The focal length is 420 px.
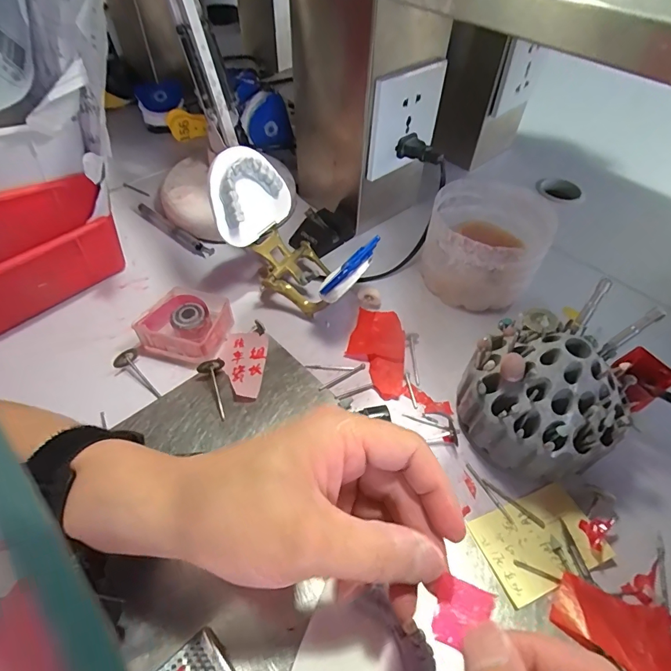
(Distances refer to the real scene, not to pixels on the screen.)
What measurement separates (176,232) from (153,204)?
86mm

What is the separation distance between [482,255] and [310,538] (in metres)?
0.257

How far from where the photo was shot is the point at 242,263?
41.3cm

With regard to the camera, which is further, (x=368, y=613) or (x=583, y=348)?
(x=583, y=348)

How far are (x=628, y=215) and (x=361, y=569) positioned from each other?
524 mm

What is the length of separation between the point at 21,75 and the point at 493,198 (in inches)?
15.34

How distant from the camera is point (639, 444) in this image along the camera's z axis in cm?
30.6

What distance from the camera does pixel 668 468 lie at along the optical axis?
29.6cm

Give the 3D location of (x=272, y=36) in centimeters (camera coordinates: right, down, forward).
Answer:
(-9.7, -46.2, 64.6)

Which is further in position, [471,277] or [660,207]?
[660,207]

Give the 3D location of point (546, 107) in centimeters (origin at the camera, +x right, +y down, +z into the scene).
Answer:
(27.1, -29.2, 53.7)

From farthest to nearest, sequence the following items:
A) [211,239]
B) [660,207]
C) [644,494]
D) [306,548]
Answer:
[660,207]
[211,239]
[644,494]
[306,548]

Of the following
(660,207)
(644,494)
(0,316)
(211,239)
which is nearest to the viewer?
(644,494)

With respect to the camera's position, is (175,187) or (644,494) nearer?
(644,494)

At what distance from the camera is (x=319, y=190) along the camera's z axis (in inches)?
18.67

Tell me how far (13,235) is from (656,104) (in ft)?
2.337

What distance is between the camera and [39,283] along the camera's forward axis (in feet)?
1.081

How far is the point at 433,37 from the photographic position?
1.110 ft

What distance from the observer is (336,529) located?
0.166 metres

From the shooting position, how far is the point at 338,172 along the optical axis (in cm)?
45.6

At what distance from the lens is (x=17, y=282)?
0.313 meters

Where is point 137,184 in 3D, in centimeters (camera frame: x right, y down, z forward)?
(-23.6, -18.0, 49.8)

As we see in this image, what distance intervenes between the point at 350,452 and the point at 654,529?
0.771 feet
